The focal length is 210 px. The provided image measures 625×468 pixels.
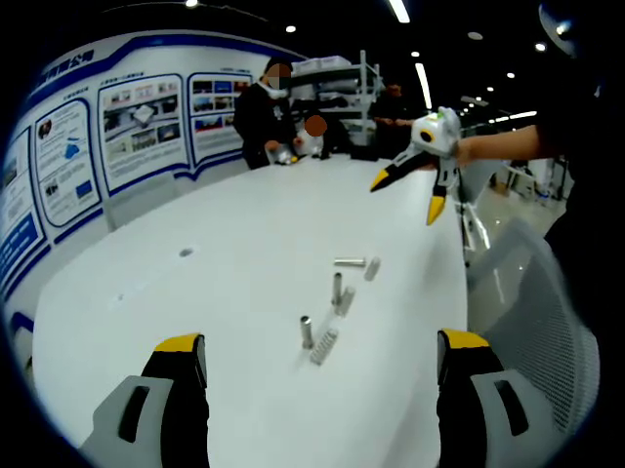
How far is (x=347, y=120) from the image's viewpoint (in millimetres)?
2232

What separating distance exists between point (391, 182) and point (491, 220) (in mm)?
2933

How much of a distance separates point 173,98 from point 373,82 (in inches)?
98.74

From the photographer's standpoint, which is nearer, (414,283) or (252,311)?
(252,311)

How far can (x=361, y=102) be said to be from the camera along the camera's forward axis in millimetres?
1839

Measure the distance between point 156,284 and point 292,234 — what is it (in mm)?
347

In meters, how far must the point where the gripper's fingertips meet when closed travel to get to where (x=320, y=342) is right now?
0.155

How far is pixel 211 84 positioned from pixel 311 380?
2.660 metres

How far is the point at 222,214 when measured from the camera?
2.075 ft

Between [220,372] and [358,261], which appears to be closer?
[220,372]

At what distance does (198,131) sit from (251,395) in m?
2.410

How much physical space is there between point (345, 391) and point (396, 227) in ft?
1.414

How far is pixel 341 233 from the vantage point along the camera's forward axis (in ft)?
1.653

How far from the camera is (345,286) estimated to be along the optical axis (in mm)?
347

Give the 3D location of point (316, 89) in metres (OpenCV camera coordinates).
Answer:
(-0.015, -2.712, 3.035)

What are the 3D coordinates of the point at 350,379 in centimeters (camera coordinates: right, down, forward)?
(3.9, 16.8, 20.3)

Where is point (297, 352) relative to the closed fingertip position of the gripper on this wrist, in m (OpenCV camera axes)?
(-0.030, 0.089, 0.124)

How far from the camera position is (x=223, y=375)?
0.657 feet

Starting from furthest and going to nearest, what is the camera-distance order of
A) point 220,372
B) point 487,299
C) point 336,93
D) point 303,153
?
point 336,93 → point 303,153 → point 487,299 → point 220,372

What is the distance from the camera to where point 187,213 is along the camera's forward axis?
0.675m

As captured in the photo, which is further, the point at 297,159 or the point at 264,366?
the point at 297,159

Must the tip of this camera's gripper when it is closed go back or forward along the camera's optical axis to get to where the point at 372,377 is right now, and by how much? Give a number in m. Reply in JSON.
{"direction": "forward", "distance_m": 0.087}

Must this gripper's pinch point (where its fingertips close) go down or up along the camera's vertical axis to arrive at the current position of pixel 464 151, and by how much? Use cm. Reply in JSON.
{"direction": "up", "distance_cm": 22.0}

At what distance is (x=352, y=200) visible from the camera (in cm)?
70.2

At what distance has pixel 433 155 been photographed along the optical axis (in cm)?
31.0

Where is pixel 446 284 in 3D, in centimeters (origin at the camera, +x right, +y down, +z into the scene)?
(24.3, 8.5, 33.0)

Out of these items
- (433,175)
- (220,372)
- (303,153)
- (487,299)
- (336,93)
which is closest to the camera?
(220,372)
